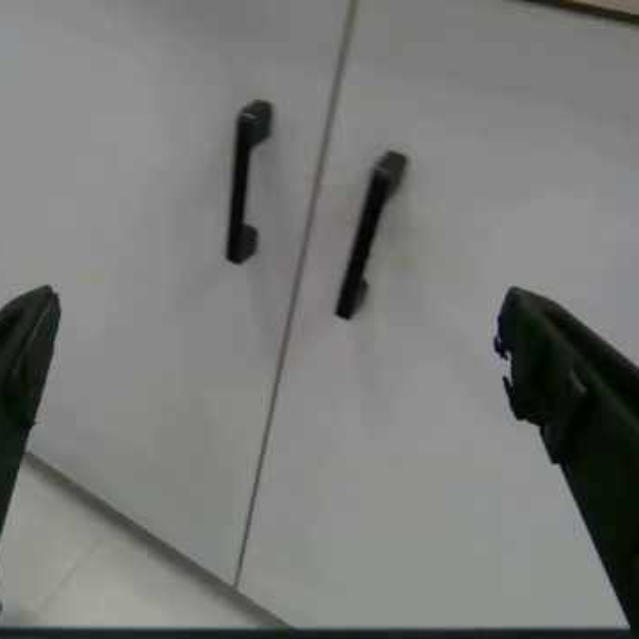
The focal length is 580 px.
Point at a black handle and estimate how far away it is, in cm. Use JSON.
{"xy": [391, 167], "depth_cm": 27.3}
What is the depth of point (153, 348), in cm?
49.5
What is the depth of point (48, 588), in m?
0.76
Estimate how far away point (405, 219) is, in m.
0.30
